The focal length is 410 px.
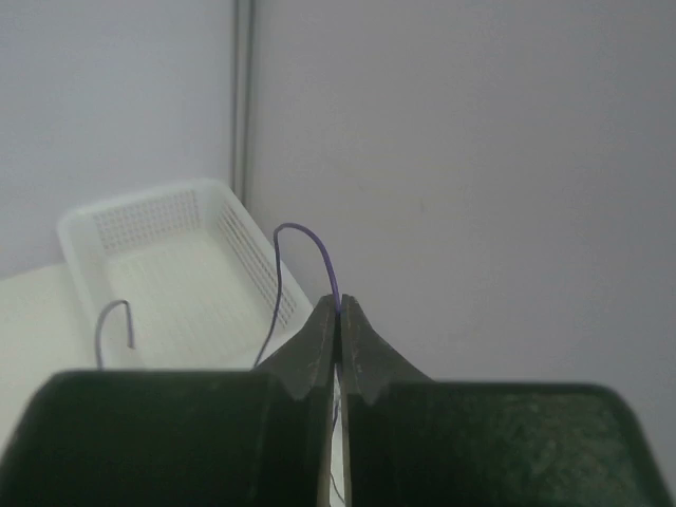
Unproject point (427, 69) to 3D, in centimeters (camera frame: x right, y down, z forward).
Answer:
(7.6, -16.9, 37.3)

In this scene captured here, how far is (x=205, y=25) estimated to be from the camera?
55.6 centimetres

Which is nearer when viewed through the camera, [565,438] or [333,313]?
[565,438]

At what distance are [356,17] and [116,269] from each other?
57.0cm

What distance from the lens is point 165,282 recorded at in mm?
729

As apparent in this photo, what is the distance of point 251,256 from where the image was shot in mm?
744

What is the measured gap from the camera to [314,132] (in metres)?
0.553

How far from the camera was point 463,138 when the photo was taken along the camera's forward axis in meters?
0.365

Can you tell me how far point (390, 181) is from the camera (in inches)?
18.08

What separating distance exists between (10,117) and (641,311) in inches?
26.94

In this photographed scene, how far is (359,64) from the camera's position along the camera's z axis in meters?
0.443

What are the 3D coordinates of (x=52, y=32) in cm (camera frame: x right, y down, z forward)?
(-33.1, -25.4, 46.5)

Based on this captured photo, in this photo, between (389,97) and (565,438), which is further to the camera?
(389,97)

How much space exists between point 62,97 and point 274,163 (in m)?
0.294

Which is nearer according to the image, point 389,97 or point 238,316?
point 389,97

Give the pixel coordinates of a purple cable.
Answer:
(332, 274)

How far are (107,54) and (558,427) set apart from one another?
631 mm

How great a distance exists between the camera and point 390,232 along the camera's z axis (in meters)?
0.487
